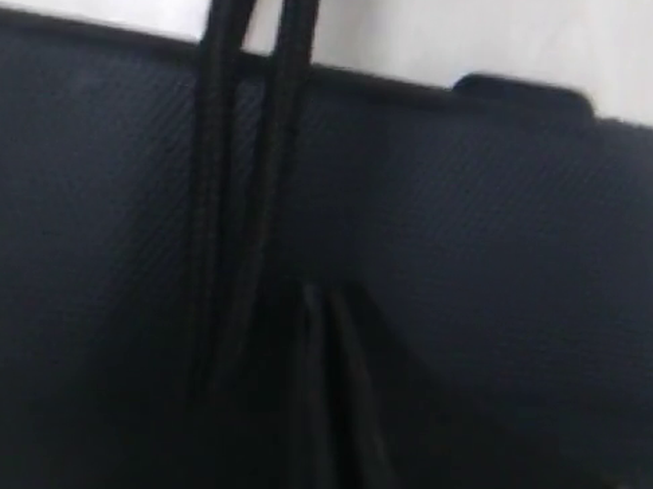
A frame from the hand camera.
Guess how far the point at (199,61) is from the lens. 11.4 centimetres
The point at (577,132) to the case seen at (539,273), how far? 2.8 centimetres
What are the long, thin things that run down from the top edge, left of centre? Two dark cords or straps
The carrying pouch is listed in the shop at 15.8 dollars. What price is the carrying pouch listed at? 15.8 dollars
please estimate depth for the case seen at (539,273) 12.6 centimetres
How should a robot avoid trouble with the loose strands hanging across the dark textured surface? It should move slowly and keep its fingers clear of the strands so they don't snag.
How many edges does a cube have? Twelve
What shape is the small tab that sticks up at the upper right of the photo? It is a low, flat-topped shape with rounded corners.
